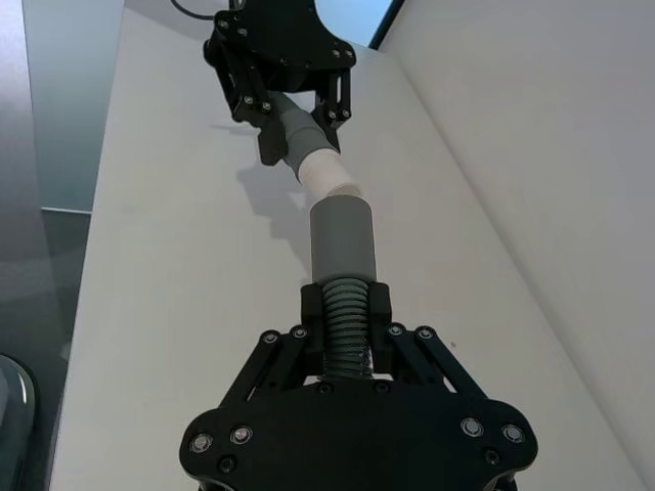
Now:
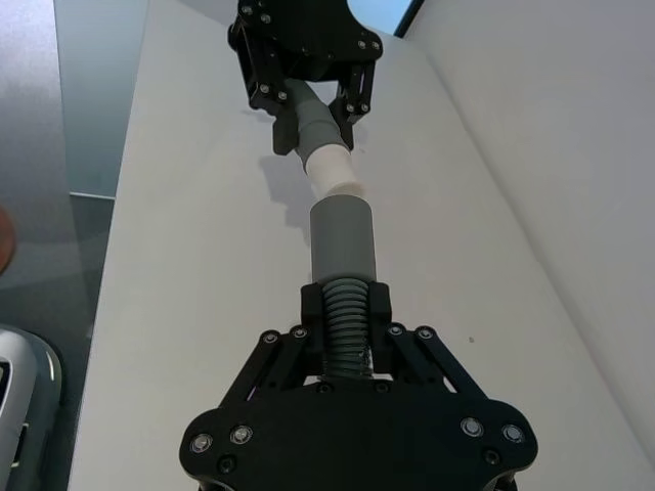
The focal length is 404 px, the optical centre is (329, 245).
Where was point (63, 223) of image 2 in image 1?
[35, 239]
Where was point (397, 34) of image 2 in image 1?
[371, 46]
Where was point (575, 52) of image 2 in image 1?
[542, 65]
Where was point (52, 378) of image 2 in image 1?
[25, 402]
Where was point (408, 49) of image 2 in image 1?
[383, 60]
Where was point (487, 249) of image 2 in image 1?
[466, 255]
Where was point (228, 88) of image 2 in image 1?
[206, 101]
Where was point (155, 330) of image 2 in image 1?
[136, 348]
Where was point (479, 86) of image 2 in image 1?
[453, 97]
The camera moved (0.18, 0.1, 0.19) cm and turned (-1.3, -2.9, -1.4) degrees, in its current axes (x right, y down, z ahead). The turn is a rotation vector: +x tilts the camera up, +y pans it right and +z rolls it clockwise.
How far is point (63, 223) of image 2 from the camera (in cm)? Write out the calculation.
In image 1: (35, 239)
Lens distortion: small
Corrected for the turn = (35, 239) rotated by (1.3, 2.9, 1.4) degrees = (65, 223)
Parallax in x = 65 - 63 = 2 px, too small to triangulate
Depth by eye ~ 101.4 cm
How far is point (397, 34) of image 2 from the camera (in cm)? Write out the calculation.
In image 1: (371, 46)
Lens distortion: small
Corrected for the turn = (371, 46) rotated by (1.3, 2.9, 1.4) degrees = (397, 34)
Parallax in x = 397 - 397 = 0 px, too small to triangulate
Depth by eye ~ 80.2 cm
